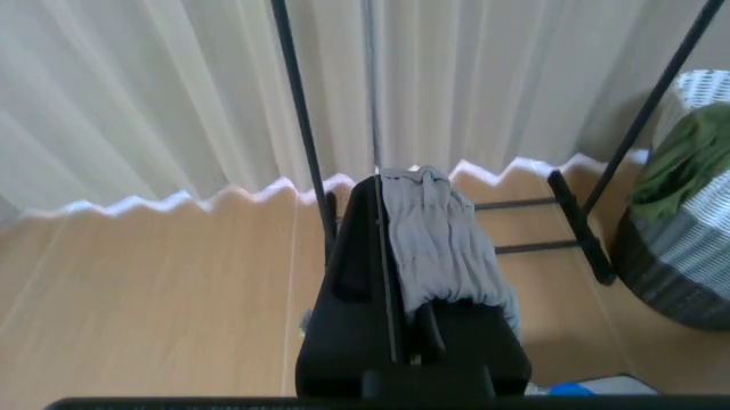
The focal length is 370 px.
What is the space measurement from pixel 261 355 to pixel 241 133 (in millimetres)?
624

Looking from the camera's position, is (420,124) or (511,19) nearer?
(511,19)

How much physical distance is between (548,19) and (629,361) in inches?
33.73

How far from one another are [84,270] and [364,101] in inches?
40.91

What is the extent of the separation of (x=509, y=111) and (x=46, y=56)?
3.947 ft

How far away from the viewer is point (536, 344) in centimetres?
94.1

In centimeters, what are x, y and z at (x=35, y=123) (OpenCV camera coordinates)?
(-92.7, -23.1, 104.0)

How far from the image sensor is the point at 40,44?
86.4cm

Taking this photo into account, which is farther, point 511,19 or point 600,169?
point 600,169

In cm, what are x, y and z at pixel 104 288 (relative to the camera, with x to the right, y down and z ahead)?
(-80.0, 26.1, 113.6)

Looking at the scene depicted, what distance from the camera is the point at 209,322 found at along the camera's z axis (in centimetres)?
103.9

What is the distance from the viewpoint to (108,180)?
1.23 m

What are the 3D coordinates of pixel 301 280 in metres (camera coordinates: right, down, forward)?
(-0.181, 0.225, 1.099)

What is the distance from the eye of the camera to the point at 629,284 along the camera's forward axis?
999 millimetres

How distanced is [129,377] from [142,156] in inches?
25.20

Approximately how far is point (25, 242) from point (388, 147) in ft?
4.20

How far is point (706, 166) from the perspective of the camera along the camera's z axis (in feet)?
2.16

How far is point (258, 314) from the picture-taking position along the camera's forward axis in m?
1.04

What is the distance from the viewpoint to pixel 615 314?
0.97 metres

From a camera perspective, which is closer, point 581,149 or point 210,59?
point 210,59

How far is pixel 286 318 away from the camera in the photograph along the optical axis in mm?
1029
